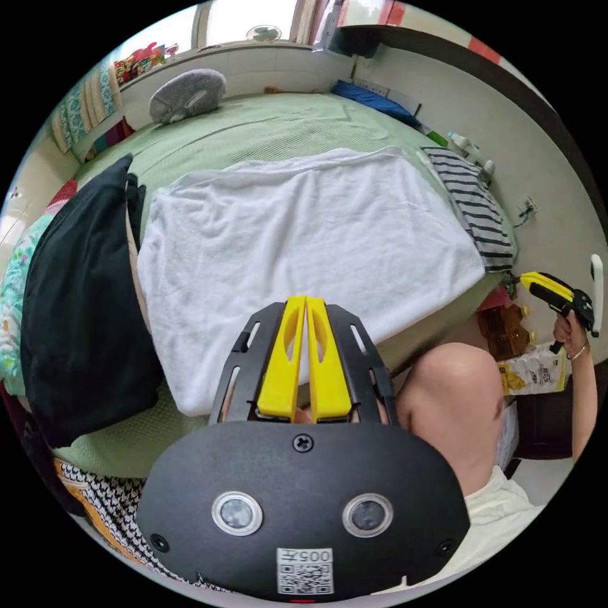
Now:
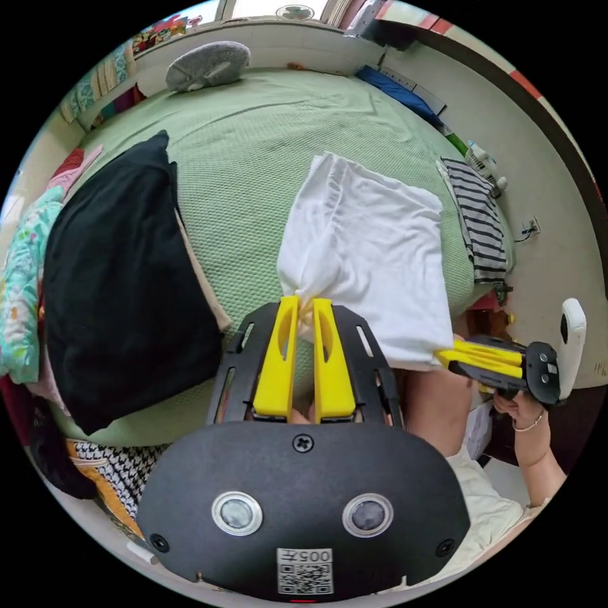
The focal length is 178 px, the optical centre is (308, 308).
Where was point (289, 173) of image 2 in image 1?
[251, 179]
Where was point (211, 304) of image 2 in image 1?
[150, 322]
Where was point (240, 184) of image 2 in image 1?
[199, 197]
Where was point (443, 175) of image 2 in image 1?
[425, 164]
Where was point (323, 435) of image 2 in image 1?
on the gripper
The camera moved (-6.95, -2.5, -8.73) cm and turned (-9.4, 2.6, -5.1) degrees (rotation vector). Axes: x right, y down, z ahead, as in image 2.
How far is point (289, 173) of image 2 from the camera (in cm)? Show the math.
In image 1: (251, 179)
Lens distortion: too large to triangulate
Estimated depth ≈ 36.2 cm
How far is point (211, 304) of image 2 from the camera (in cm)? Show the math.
In image 1: (150, 322)
Lens distortion: too large to triangulate
Estimated depth ≈ 26.6 cm
